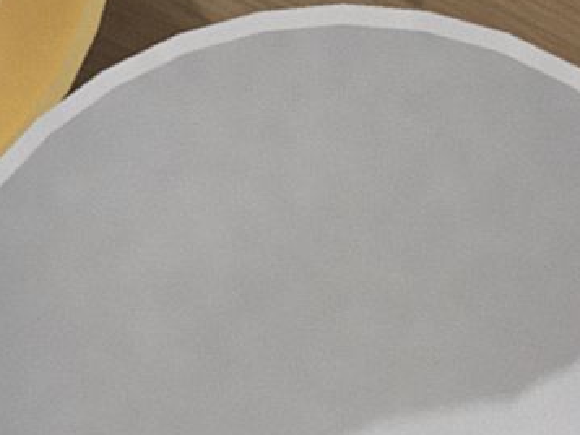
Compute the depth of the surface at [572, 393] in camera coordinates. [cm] about 16.6 centimeters
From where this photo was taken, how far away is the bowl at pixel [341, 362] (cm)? about 17.3 centimeters
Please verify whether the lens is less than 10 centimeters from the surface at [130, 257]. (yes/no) no
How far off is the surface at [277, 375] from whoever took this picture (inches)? about 6.8 inches
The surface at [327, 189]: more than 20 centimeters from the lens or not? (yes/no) no
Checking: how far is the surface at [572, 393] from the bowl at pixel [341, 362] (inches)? about 1.9 inches
